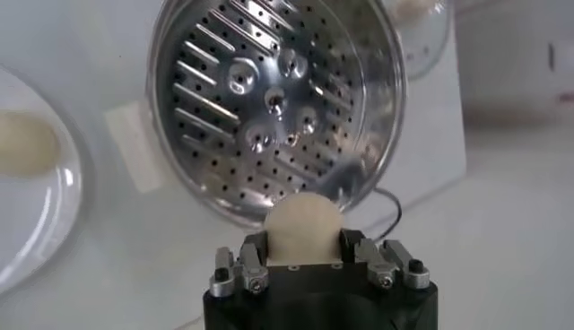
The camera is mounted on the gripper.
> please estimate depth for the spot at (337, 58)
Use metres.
0.402 metres.
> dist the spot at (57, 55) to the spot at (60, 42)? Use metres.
0.017 metres.
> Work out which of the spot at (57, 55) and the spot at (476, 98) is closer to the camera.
The spot at (57, 55).
